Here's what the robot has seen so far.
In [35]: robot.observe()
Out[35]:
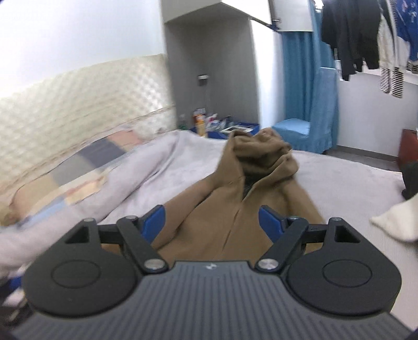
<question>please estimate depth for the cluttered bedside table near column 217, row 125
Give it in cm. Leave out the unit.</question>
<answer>145.9</answer>
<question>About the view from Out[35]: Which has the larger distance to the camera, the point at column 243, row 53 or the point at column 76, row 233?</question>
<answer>point at column 243, row 53</answer>
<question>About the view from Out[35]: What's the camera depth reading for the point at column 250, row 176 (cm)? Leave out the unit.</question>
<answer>52.2</answer>
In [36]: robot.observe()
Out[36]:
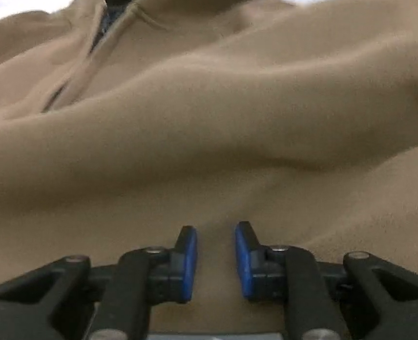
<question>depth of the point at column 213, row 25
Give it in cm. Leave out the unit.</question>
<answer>29.5</answer>
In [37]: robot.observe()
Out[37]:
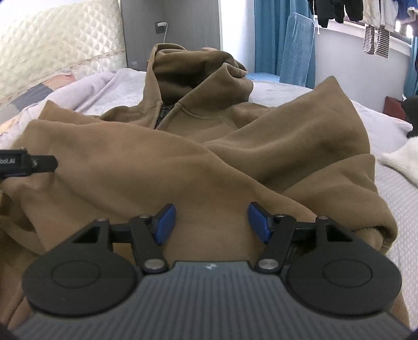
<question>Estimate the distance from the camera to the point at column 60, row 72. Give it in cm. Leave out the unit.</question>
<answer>63.5</answer>
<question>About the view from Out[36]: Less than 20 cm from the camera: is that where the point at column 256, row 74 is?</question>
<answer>Yep.</answer>
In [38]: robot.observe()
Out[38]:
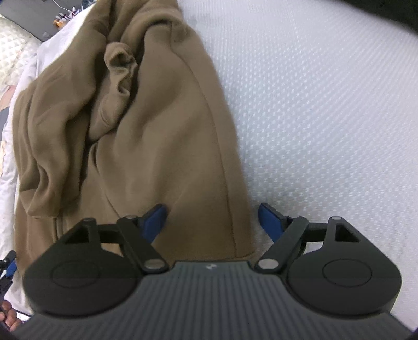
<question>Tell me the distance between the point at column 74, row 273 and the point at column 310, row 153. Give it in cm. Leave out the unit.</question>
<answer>15.8</answer>
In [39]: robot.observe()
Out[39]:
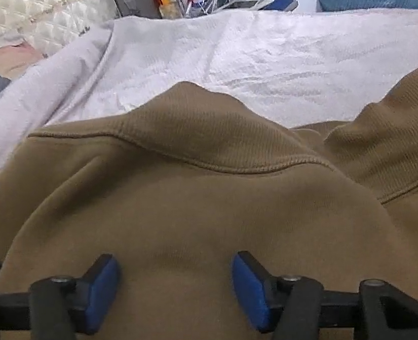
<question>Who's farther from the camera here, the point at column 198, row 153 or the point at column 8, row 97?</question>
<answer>point at column 8, row 97</answer>
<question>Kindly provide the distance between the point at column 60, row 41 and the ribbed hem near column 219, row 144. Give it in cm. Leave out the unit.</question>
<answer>102.9</answer>
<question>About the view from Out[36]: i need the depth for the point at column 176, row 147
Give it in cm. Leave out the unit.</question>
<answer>13.5</answer>
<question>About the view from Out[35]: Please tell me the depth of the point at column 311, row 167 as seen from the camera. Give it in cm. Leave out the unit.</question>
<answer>60.3</answer>
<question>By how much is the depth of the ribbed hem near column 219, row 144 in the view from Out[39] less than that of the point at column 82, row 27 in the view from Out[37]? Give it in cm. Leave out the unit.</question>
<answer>49.1</answer>
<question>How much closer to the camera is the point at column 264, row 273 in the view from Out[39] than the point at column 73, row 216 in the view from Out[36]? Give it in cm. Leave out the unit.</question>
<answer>2.6</answer>
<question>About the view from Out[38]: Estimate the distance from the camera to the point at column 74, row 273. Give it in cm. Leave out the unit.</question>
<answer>4.4</answer>
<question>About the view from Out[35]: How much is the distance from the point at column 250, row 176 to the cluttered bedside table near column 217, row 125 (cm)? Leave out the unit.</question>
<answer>99.5</answer>
